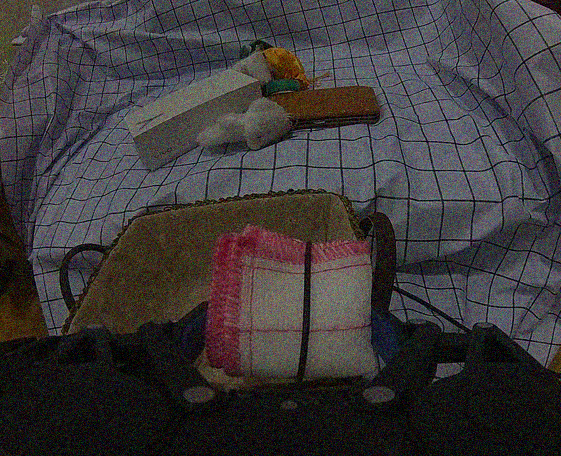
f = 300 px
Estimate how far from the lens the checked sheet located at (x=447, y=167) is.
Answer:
roughly 290 mm
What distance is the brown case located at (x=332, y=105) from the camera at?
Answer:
roughly 363 mm
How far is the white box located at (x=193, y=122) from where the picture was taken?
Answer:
roughly 369 mm
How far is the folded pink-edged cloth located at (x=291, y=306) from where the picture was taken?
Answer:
roughly 115 mm
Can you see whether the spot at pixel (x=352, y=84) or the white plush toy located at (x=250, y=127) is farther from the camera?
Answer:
the spot at pixel (x=352, y=84)
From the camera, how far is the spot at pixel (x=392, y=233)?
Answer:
roughly 192 mm
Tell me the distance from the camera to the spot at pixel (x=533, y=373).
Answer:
roughly 48 mm
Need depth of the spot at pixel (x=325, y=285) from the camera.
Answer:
roughly 119 mm
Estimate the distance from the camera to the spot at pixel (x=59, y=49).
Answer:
roughly 448 mm
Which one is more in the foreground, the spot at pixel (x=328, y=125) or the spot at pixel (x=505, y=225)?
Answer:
the spot at pixel (x=505, y=225)
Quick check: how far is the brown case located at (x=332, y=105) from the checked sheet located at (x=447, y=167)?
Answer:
roughly 161 mm
